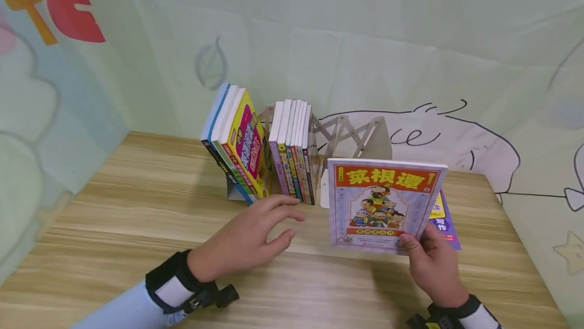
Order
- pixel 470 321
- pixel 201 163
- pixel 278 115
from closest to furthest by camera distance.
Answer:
1. pixel 470 321
2. pixel 278 115
3. pixel 201 163

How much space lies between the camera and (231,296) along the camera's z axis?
33.7 cm

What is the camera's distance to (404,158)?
26.47 inches

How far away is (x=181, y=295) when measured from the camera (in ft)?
0.91

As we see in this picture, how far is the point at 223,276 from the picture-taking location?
441mm

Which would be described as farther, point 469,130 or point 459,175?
point 459,175

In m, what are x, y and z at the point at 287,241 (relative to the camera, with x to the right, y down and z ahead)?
(-0.007, 0.120, 0.338)

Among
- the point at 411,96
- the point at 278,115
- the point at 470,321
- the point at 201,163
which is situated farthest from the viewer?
the point at 201,163

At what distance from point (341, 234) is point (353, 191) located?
0.11 meters

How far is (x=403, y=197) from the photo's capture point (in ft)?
1.12

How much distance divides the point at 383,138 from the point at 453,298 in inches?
13.11

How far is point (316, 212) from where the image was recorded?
565 millimetres

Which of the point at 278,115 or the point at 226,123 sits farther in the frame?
the point at 278,115

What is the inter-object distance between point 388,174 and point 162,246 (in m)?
0.42

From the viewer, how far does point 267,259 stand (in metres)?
0.32

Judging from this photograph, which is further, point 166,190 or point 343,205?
point 166,190

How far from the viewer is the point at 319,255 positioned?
48.5 centimetres

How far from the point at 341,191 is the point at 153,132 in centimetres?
52.5

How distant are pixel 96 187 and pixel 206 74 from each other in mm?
360

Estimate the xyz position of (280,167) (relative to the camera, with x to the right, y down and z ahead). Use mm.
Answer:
(-22, 7, 463)

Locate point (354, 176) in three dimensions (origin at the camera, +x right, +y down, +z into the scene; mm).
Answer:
(87, 20, 339)

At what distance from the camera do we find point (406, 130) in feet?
1.93

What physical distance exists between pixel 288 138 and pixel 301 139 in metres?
0.02
